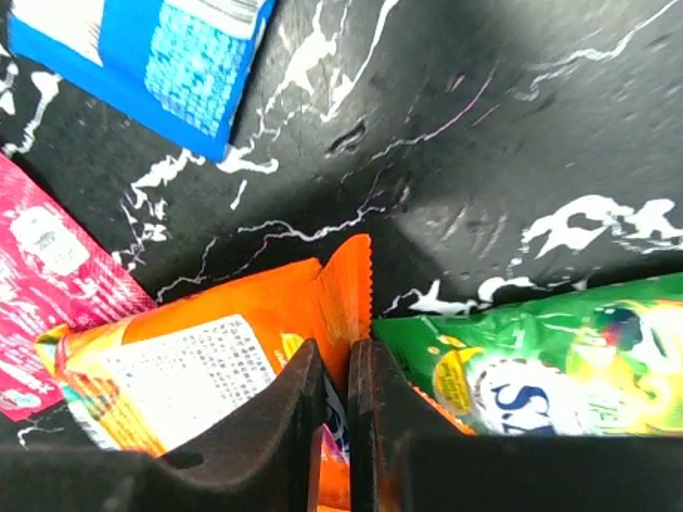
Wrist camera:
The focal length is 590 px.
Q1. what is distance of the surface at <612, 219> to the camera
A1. The camera is 172 mm from the surface at <612, 219>.

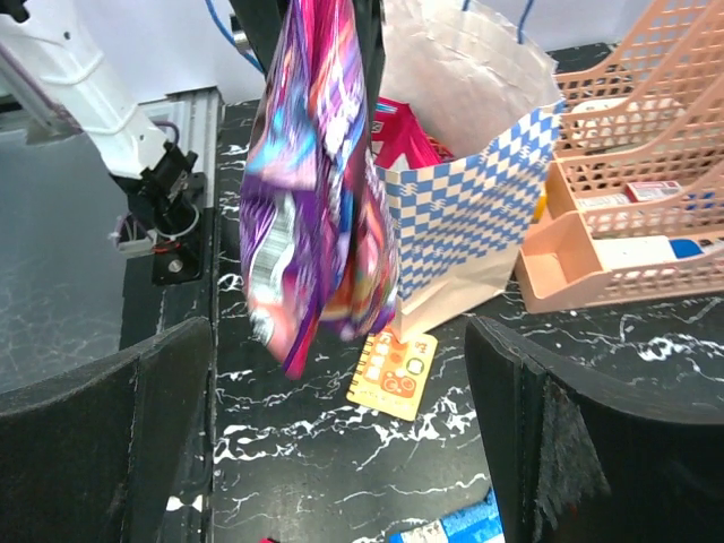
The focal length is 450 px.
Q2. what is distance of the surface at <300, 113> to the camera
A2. The camera is 126 mm from the surface at <300, 113>.

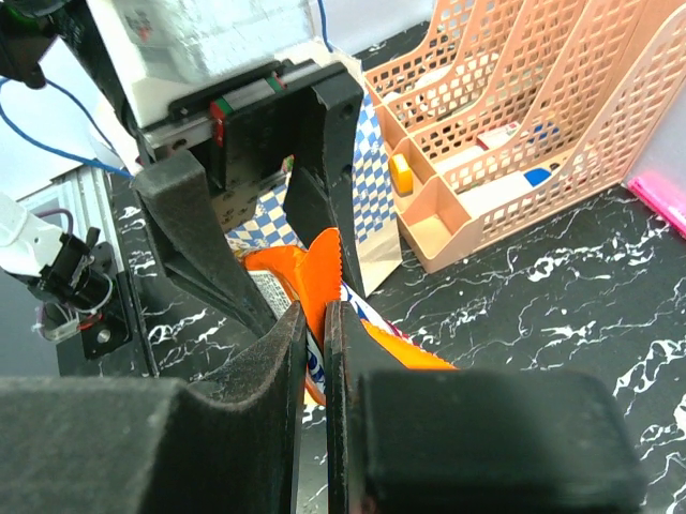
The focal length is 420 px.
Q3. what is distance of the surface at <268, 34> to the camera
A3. The camera is 112 mm from the surface at <268, 34>.

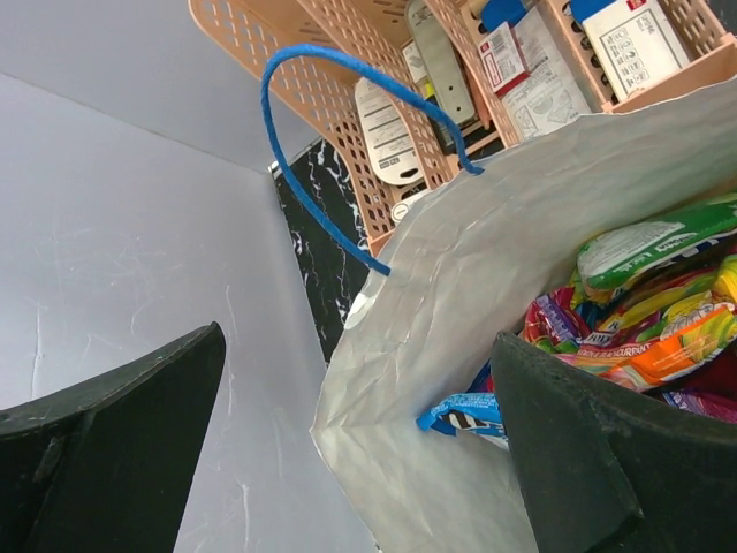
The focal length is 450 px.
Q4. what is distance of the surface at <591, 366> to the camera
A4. The camera is 289 mm from the surface at <591, 366>.

